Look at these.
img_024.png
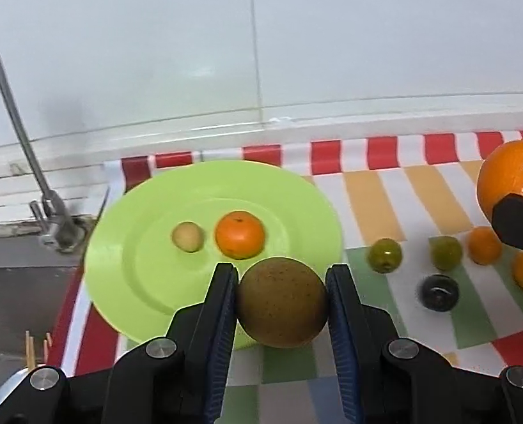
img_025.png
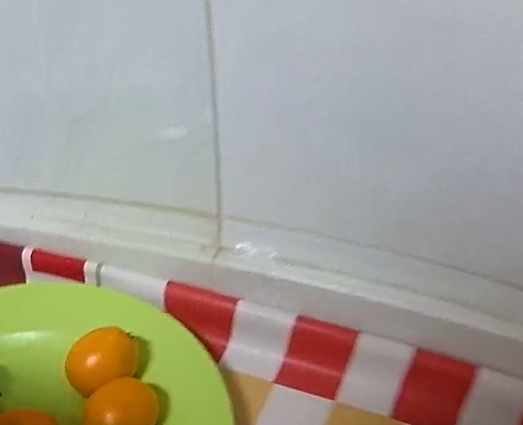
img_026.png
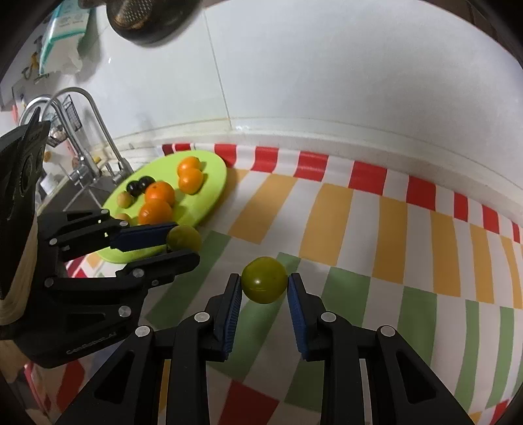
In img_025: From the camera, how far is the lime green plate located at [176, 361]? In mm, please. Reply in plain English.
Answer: It's roughly 224 mm from the lens.
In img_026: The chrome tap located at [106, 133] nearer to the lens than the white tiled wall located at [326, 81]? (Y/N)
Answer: N
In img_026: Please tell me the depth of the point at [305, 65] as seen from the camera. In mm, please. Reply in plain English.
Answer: 172 mm or so.
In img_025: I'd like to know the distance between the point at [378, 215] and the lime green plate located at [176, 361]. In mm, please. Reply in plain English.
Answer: I'd say 119 mm.
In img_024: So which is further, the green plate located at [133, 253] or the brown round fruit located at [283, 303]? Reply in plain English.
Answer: The green plate, by depth.
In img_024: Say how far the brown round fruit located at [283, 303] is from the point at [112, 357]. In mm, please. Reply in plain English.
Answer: Approximately 216 mm.
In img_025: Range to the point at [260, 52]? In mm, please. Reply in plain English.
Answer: Maybe 212 mm.
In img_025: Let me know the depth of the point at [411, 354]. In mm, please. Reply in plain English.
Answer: Looks like 234 mm.
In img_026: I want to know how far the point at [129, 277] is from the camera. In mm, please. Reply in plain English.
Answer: Estimated at 91 mm.
